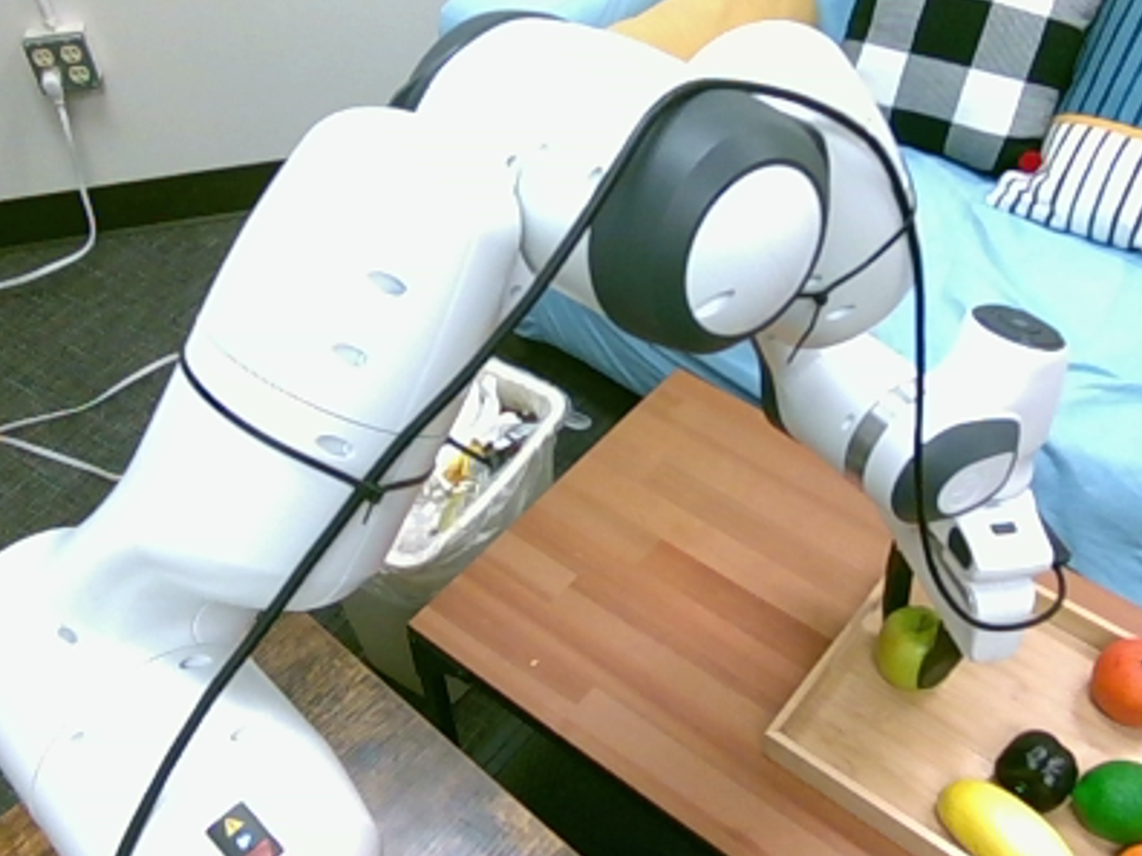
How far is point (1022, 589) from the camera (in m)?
0.84
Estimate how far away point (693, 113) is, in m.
0.42
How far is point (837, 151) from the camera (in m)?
0.51
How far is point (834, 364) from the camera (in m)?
0.81
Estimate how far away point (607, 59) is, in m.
0.46
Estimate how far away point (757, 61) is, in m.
0.51
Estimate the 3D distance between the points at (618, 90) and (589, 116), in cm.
1.5
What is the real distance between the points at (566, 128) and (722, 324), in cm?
9.8
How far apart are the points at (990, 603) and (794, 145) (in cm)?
51.6
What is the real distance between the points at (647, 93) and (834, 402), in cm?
40.3
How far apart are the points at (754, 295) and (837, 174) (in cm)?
11.9
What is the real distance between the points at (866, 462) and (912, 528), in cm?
20.3
